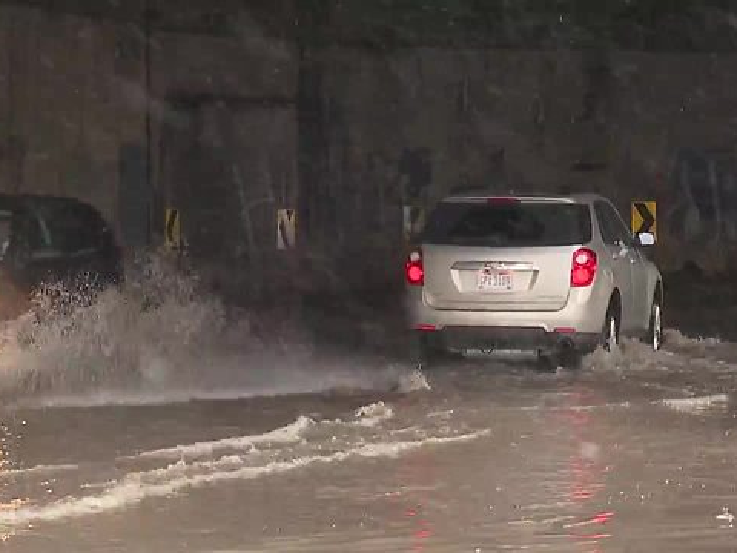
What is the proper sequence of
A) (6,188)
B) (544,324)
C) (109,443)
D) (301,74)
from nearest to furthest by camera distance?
(109,443) → (544,324) → (6,188) → (301,74)

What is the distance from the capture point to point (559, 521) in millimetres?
11158

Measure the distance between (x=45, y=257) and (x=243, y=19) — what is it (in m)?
22.3

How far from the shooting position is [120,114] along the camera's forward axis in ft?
120

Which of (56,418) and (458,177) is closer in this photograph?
(56,418)

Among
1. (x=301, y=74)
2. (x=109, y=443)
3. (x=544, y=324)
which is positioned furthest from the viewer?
(x=301, y=74)

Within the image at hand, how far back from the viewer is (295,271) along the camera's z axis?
3635 centimetres

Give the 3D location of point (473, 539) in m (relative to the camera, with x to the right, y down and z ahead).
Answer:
(0.48, 1.20, 10.58)

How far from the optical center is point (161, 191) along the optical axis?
39.3m

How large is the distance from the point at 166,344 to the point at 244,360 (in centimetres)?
71

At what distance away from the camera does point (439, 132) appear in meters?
45.9

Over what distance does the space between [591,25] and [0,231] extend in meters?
29.5

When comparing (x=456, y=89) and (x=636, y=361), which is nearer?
(x=636, y=361)

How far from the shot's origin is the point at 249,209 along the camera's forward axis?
42.3 m

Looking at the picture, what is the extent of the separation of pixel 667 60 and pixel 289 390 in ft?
98.9

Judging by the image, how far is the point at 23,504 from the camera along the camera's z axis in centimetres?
1171

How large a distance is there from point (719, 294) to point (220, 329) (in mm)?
10834

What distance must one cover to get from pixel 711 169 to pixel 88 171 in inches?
646

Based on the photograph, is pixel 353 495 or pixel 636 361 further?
pixel 636 361

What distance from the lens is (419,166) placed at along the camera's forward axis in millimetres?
40401

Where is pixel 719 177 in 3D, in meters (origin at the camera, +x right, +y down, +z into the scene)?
(7.18, -2.03, 47.51)

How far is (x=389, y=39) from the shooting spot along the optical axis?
4553 centimetres

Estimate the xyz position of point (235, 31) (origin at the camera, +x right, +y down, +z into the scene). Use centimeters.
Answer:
(-233, -429, 4074)
